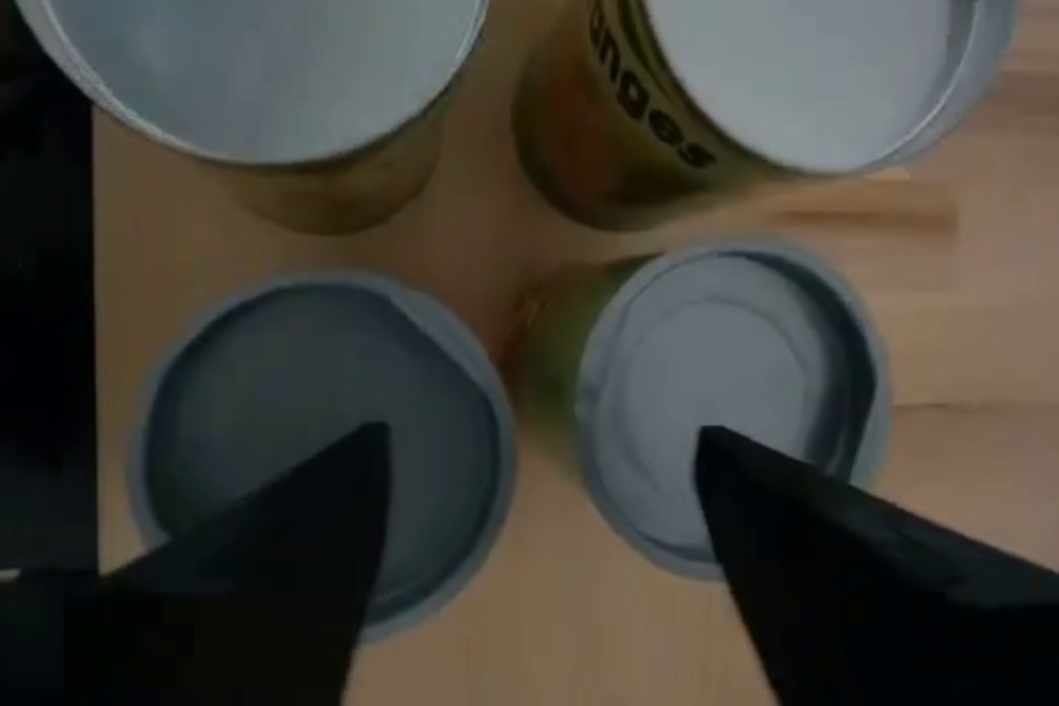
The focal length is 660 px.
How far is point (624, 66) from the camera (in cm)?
11.6
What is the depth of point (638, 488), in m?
0.124
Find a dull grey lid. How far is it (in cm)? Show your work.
Position in the image: (730, 344)
Edges: (588, 480), (860, 306)
Size in the image = √((860 − 588)² + (480 − 306)²) = 323 px
True size ≈ 6.2 cm
Distance = focal length × true size / size in the image = 660 × 6.2 / 323 = 12.7 cm
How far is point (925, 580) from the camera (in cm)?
6.0
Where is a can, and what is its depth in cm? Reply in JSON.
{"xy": [704, 93], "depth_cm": 10.4}
